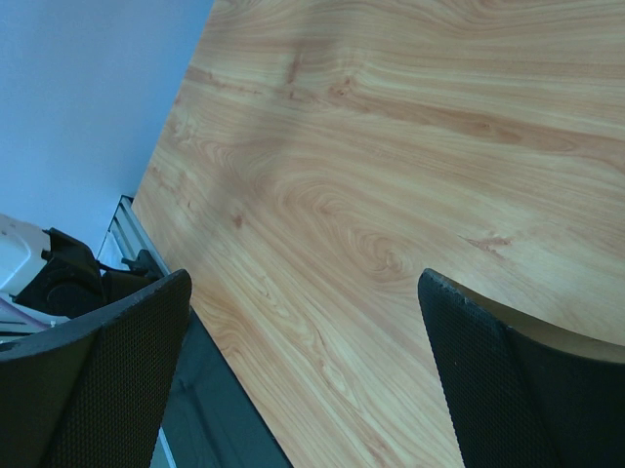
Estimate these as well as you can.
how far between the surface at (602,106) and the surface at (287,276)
23.6 cm.
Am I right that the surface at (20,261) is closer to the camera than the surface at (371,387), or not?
No.
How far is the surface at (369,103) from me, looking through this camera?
30.1 cm.
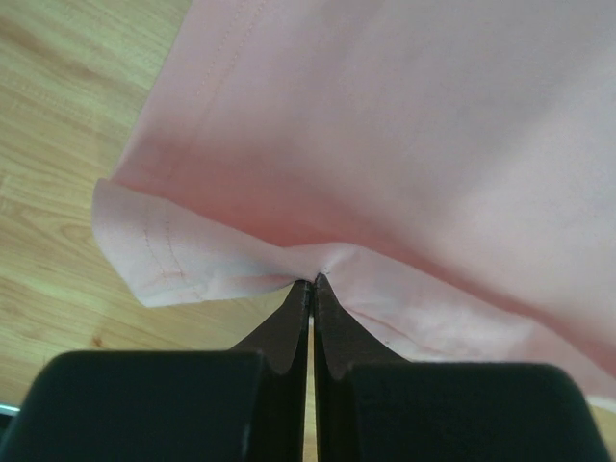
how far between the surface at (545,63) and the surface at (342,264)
14.0 cm.
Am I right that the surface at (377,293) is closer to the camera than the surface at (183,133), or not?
No.
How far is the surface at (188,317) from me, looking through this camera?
23.6 cm.
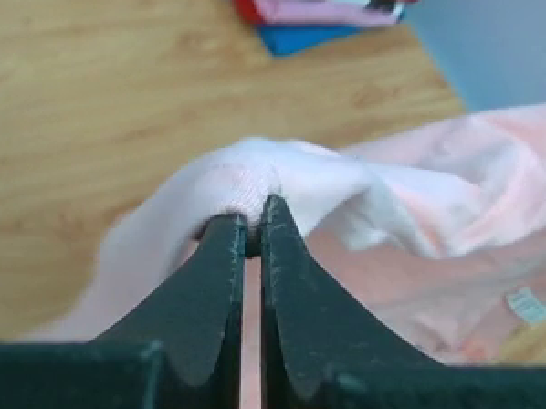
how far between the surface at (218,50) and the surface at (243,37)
4.7 cm.
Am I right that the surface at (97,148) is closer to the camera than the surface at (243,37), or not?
Yes.
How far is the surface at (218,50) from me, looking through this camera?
84.4 cm.
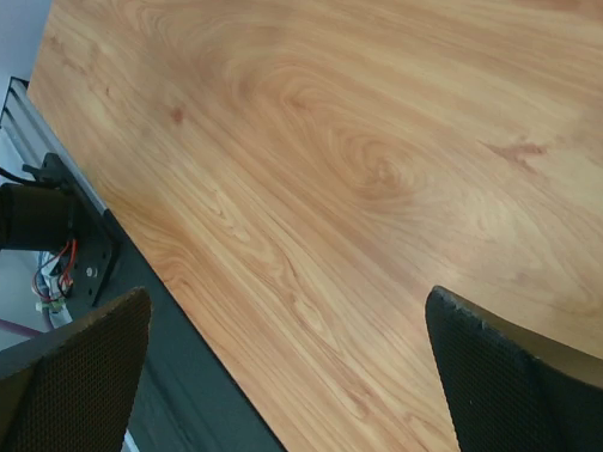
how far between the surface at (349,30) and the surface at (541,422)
23.2 cm.
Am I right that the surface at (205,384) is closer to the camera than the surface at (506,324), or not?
No.
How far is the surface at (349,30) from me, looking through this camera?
26.3 cm.
